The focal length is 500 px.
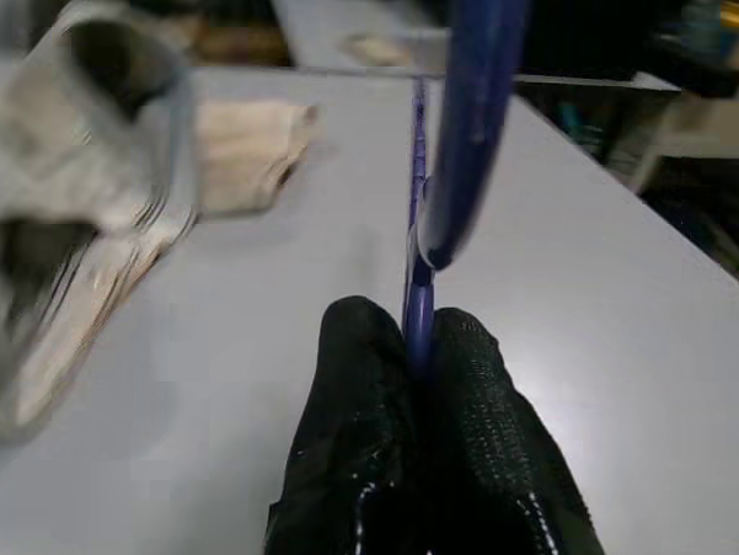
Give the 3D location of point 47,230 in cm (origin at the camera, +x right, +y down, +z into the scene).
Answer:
(-21.0, -3.0, 32.1)

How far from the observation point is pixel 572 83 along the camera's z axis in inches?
33.43

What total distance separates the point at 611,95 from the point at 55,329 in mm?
922

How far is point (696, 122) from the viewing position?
933 mm

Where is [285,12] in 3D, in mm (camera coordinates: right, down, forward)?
(-163, -513, 965)

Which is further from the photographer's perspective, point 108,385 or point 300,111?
point 300,111

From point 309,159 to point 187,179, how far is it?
5.34 inches

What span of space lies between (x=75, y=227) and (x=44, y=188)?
0.100 ft

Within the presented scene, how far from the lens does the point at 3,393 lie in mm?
249

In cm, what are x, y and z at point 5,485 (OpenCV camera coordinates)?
(-15.9, 9.1, 21.6)

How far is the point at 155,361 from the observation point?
0.280 metres

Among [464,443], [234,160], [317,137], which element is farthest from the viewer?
[317,137]

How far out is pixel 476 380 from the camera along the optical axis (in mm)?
69

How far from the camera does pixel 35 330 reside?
281 mm

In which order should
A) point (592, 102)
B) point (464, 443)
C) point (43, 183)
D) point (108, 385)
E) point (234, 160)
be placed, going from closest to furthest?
point (464, 443)
point (108, 385)
point (43, 183)
point (234, 160)
point (592, 102)

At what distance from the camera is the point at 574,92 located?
869mm

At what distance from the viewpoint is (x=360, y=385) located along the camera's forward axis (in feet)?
0.218

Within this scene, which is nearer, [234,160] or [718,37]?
[234,160]

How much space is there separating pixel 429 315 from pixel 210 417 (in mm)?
205

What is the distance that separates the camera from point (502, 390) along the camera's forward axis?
6.8 cm

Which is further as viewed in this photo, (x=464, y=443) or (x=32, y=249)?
(x=32, y=249)

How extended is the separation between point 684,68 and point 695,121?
0.364 feet

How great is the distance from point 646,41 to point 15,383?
0.991 metres
